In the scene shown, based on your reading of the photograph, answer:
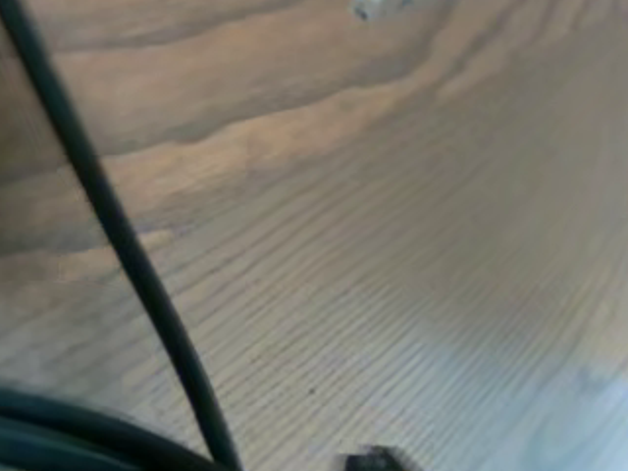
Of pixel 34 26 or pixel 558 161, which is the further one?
pixel 558 161

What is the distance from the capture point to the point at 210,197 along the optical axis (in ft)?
0.569

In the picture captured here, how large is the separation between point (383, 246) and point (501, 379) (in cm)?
11.6

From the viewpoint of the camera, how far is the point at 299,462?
7.98 inches

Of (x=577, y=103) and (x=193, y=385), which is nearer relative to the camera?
(x=193, y=385)

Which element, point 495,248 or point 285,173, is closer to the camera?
point 285,173

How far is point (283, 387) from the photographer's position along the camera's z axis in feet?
0.644

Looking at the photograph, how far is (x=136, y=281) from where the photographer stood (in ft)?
0.512

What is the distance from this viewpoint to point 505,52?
302 mm

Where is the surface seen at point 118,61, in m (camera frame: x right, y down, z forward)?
(-0.047, -0.042, 0.151)

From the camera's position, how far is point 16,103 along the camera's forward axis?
5.21 inches

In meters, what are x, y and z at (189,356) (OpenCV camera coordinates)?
(-0.034, 0.033, 0.169)

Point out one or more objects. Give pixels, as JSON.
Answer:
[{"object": "black cable", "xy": [120, 238]}]

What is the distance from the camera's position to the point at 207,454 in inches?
6.86

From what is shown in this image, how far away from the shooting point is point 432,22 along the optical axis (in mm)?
256

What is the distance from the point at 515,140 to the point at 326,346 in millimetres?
156

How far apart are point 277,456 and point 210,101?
10.9cm

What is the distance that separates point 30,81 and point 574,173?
1.015 ft
